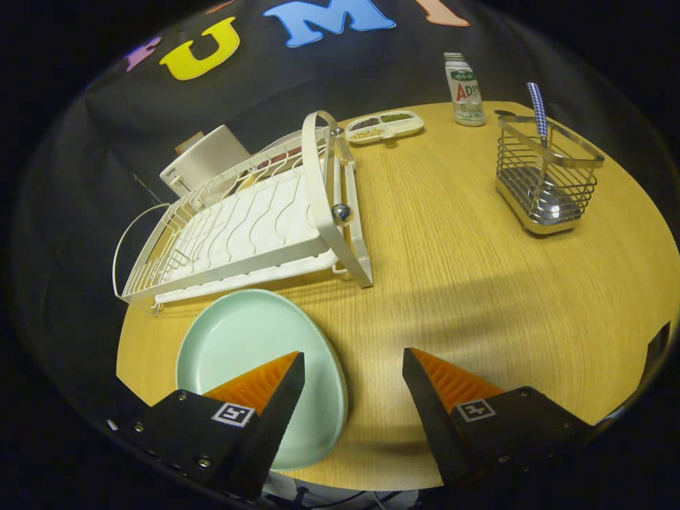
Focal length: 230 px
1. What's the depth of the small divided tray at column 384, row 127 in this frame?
Approx. 39.5 cm
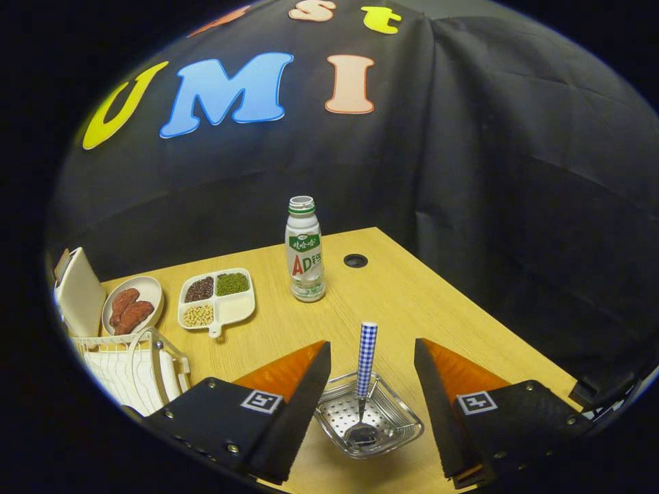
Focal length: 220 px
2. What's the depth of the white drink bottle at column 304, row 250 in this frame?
Approx. 32.6 cm
